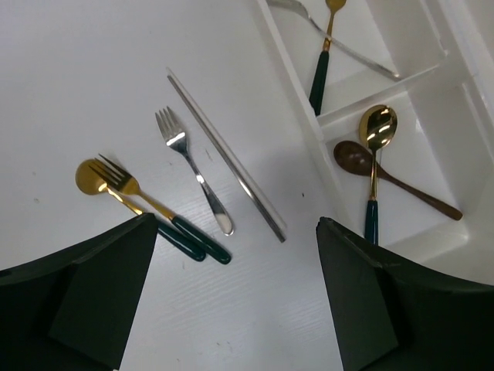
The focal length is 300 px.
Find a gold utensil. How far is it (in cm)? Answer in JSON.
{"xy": [113, 174], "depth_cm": 34.9}
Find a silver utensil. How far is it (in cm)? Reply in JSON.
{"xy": [275, 222], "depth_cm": 34.6}
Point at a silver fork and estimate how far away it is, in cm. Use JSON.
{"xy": [172, 131], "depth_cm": 34.5}
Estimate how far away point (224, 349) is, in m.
0.350
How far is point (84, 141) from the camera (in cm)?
35.7
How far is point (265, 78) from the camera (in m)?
0.346
